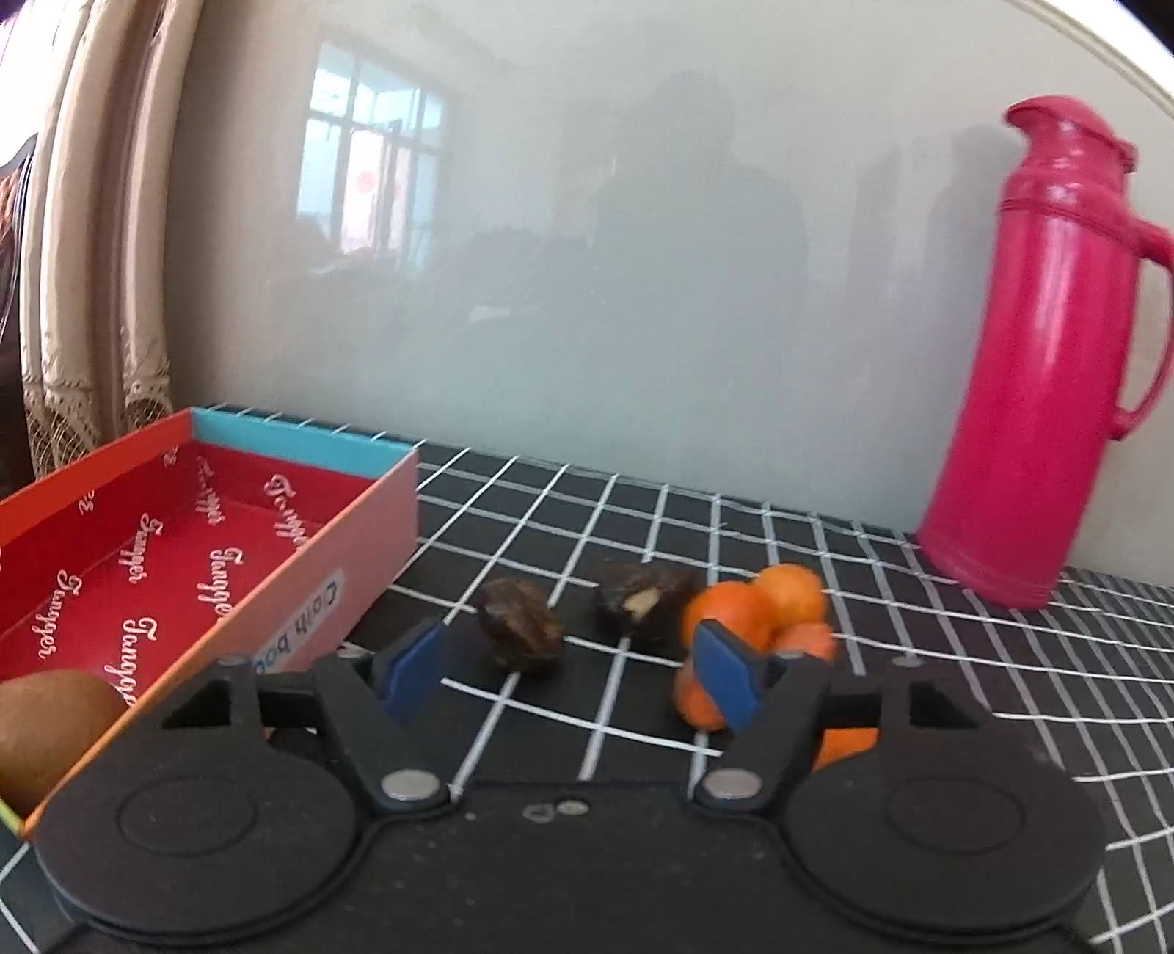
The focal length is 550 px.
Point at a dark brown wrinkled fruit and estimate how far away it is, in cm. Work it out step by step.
Pixel: (519, 624)
Edge pixels: (503, 579), (538, 672)
Apparent size = sqrt((538 - 503)^2 + (672 - 579)^2) = 99 px
Actual size: about 3.9 cm
Distance = focal length * actual size / apparent size = 550 * 3.9 / 99 = 21.7 cm
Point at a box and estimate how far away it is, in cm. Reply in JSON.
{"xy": [210, 534], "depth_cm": 25.9}
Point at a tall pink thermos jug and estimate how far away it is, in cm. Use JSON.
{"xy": [1041, 415], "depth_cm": 26.1}
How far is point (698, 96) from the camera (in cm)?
32.9
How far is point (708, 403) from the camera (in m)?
0.42
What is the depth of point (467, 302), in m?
0.43
